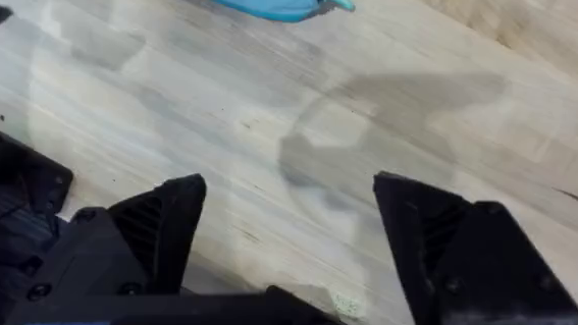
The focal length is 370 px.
> depth of pixel (x=284, y=176)
Around 18.0 inches
> How far from the camera would you say pixel (x=35, y=13) is?
Around 18.0 inches
> Depth estimate for pixel (x=352, y=270), please.
Around 18.5 inches
> Can you tell how far pixel (x=372, y=89) is from the camera?
Around 16.6 inches
> Please tell me the depth of pixel (x=330, y=254) as seen from the camera.
Around 18.5 inches
> Quick one: depth of pixel (x=561, y=214)?
Around 16.7 inches
> Please verify whether the lens is less than 11 inches from pixel (x=363, y=275).
No
